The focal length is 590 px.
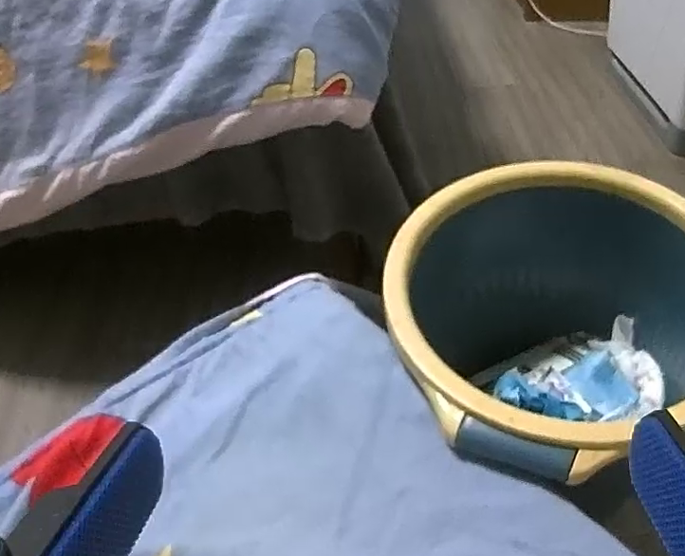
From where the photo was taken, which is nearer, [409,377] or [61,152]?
[409,377]

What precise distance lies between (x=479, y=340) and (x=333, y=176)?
0.23m

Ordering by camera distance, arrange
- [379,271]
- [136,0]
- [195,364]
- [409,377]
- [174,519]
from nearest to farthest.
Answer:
[174,519] → [409,377] → [195,364] → [136,0] → [379,271]

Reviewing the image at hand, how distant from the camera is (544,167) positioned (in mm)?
449

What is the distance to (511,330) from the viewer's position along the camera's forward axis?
1.785 ft

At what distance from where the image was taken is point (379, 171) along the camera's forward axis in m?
0.61

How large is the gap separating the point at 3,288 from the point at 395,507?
0.81 meters

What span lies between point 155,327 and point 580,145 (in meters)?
0.73

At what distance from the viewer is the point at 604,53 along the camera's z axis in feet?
3.87

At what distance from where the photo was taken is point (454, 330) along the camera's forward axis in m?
0.51

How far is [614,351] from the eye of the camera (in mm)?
472

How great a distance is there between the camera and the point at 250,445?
343 millimetres

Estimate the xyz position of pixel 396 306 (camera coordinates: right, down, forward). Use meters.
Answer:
(0.034, 0.018, 0.367)

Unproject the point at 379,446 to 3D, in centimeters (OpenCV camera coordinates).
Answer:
(2.0, 9.8, 32.9)

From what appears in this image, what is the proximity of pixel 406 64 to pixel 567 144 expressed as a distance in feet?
1.48

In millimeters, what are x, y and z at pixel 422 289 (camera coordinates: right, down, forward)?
(58, 9, 425)

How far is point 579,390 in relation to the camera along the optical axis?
45.2cm

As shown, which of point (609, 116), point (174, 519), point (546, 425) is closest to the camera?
point (546, 425)

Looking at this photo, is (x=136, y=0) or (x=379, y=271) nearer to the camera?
(x=136, y=0)

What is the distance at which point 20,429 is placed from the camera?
2.147 feet

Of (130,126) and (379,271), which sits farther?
(379,271)

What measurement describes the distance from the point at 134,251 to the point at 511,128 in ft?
2.21

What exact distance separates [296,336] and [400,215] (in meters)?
0.30
